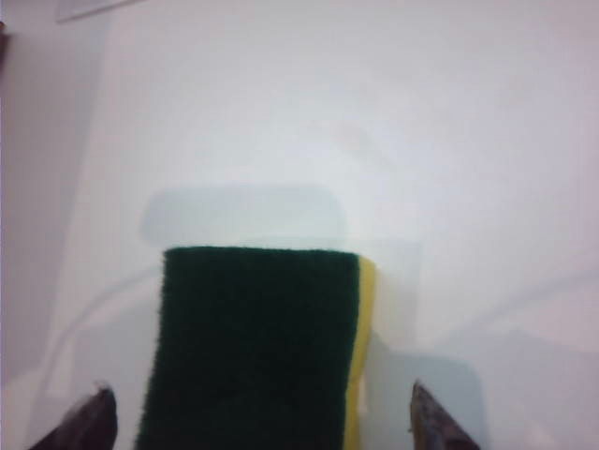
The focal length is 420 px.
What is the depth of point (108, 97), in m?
0.226
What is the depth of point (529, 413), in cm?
13.0
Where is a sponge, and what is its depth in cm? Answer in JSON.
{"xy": [260, 352], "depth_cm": 13.3}
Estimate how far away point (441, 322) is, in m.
0.145
